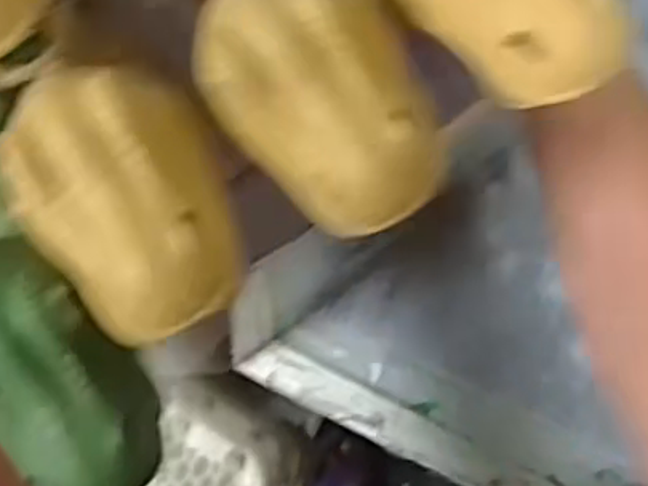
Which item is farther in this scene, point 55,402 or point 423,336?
point 423,336

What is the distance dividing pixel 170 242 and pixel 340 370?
35.5 centimetres

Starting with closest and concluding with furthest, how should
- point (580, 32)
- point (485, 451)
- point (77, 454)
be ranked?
point (580, 32) < point (77, 454) < point (485, 451)

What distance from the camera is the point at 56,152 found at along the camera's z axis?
21.2 centimetres

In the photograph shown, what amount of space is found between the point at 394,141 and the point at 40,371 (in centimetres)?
10.1

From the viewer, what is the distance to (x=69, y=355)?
0.224m

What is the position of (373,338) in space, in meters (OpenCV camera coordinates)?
(0.030, 0.057, 0.549)

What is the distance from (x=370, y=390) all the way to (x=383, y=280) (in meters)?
0.066

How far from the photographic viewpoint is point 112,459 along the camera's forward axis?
0.225 m

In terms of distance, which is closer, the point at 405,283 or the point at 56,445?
the point at 56,445

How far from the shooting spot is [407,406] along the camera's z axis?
54.4 cm

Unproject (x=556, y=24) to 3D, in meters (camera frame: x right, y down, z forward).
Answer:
(0.053, -0.050, 0.203)

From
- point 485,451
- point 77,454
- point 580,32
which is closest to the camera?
point 580,32

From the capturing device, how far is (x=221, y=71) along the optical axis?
21.8 centimetres

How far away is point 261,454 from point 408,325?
149 millimetres

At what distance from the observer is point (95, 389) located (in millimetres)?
225

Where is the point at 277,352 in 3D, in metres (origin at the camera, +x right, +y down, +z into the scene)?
(-0.028, 0.066, 0.557)

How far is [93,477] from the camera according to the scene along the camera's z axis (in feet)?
0.738

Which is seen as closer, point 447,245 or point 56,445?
point 56,445

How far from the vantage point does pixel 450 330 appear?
54.4 cm

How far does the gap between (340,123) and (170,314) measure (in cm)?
5.8

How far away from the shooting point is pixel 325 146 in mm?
213
